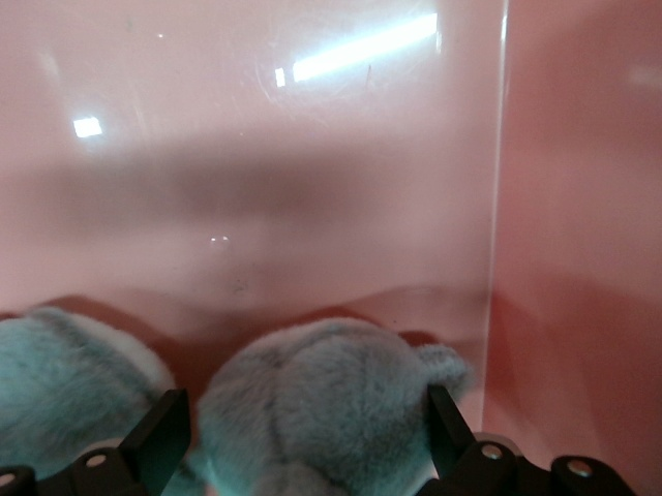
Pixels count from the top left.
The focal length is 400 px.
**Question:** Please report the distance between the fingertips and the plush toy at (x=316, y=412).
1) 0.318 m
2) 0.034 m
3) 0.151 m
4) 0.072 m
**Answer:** 2

